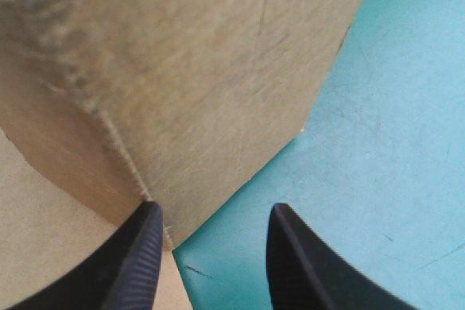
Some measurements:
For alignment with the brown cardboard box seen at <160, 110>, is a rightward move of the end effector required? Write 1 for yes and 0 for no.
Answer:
0
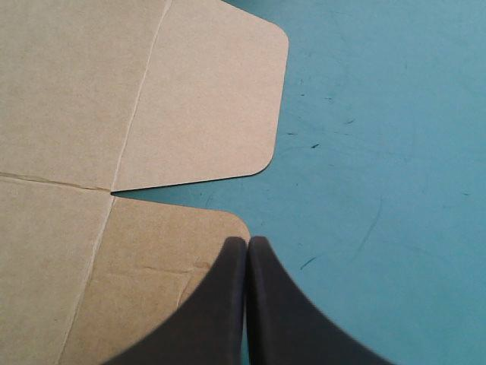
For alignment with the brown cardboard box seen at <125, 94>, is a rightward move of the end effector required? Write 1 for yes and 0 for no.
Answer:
0
